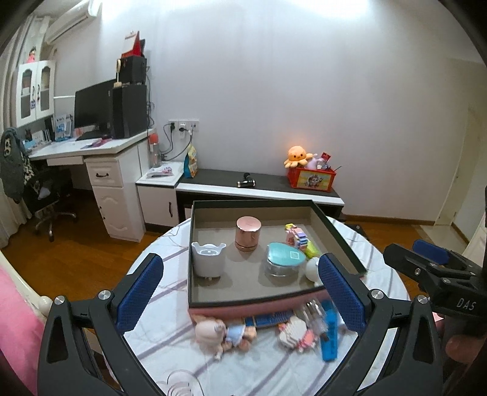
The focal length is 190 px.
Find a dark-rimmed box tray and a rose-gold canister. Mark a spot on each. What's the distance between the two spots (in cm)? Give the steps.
Dark-rimmed box tray: pixel (191, 259), depth ≈ 27.0 cm
Rose-gold canister: pixel (248, 233), depth ≈ 32.8 cm
Difference in the image plane ≈ 9.3 cm
Depth difference = 32.8 - 27.0 = 5.8 cm
Total distance = sqrt(difference in the image plane^2 + depth difference^2) = sqrt(9.3^2 + 5.8^2) = 11.0 cm
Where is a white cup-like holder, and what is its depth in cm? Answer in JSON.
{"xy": [208, 259], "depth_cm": 27.0}
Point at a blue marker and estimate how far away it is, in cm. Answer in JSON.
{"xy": [330, 332], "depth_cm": 19.9}
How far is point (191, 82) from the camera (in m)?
1.158
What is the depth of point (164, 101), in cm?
122.5
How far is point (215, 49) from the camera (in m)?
1.022
